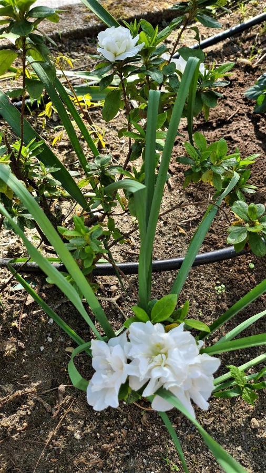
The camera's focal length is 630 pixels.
Query: Estimate the plant stem @ 23,95's real width, not how big it looks in the image. Give it in centimeters.
Result: Roughly 0.4 cm.
Query: Give me the depth of the glossy green leaf @ 163,308. Give it in centimeters.
Result: Roughly 67.1 cm.
Query: Tell me the width of the glossy green leaf @ 163,308 in the real world. Give it in centimeters.
Result: Roughly 2.0 cm.
Query: What is the length of the clump of leaves @ 166,315 at its widest or tallest, whichever is longer? Give it in centimeters.
Result: Roughly 8.3 cm.
